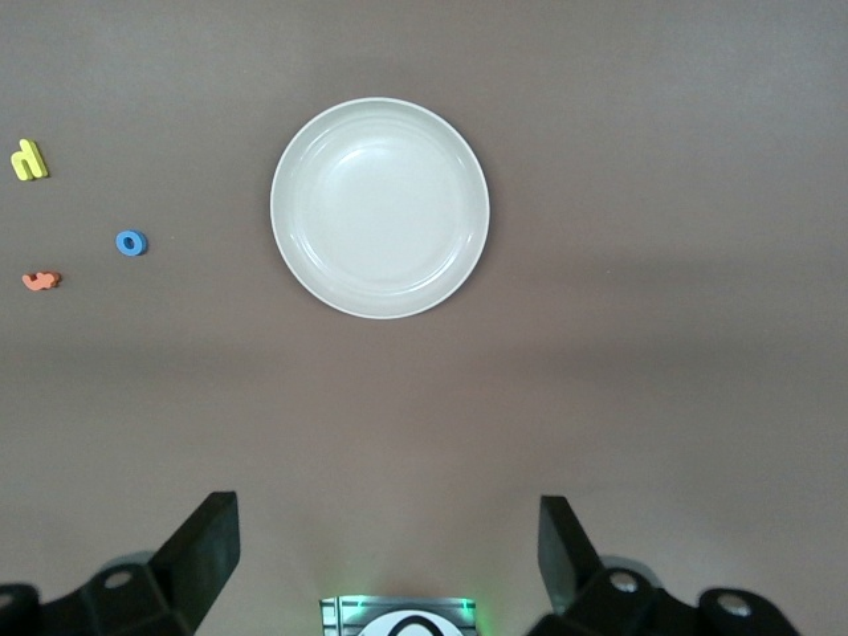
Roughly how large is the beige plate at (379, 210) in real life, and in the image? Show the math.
True size ≈ 19.9 cm
Edge pixels: (380, 98), (380, 318)
Size in pixels = 318 - 98 = 220 px
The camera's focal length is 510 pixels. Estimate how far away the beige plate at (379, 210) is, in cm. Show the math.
Depth = focal length × true size / size in pixels = 510 × 19.9 / 220 = 46.1 cm
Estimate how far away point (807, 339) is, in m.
0.524
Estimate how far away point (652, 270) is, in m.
0.502
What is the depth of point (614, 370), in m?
0.538
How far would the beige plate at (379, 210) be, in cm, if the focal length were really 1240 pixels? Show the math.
Depth = focal length × true size / size in pixels = 1240 × 19.9 / 220 = 112.2 cm
